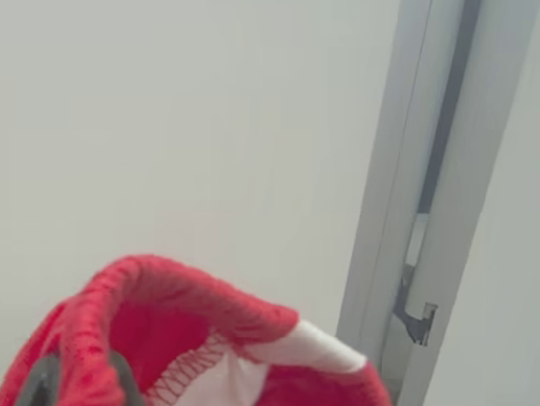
Please give distance of pixel <486, 186> from pixel <235, 86>.
A: 39 millimetres
B: 85 millimetres
C: 185 millimetres
D: 18 millimetres
C: 185 millimetres
What's the range from the camera to pixel <246, 107>?
A: 517 millimetres
B: 278 millimetres
C: 149 millimetres
A: 517 millimetres
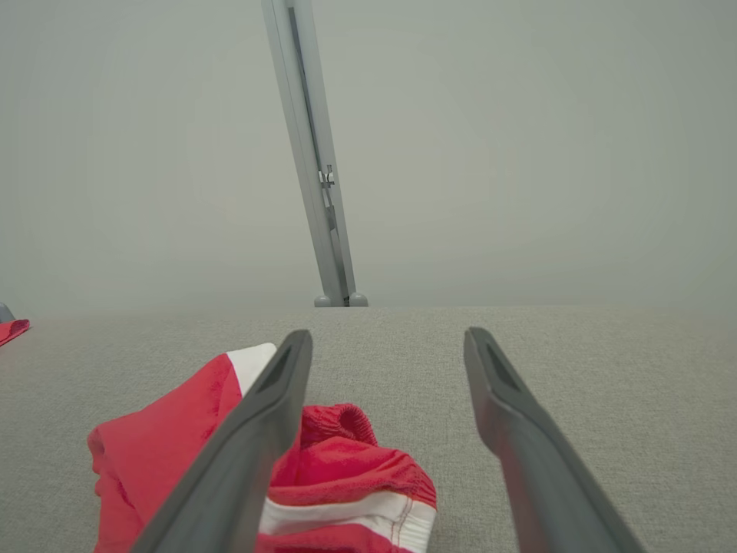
Please give distance of pixel <642, 311> from pixel <258, 406>.
A: 258 millimetres
B: 476 millimetres
B: 476 millimetres
What's the range from the camera to pixel <443, 100>?
A: 2199 millimetres
B: 914 millimetres
C: 1417 millimetres
D: 589 millimetres
D: 589 millimetres
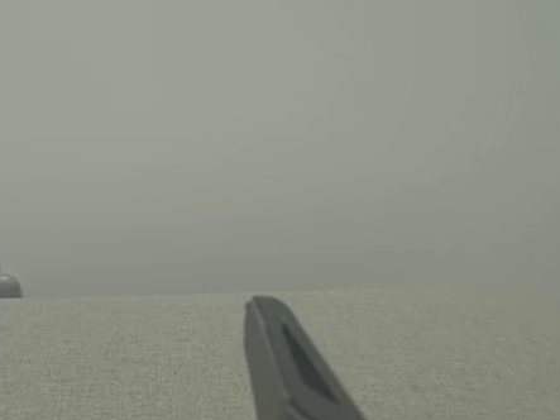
Please give distance of pixel <158, 306> from pixel <161, 313>. Roughly is fine.
8 millimetres
What's the range from the camera to pixel <161, 313>?
A: 425 millimetres
B: 698 millimetres
A: 425 millimetres
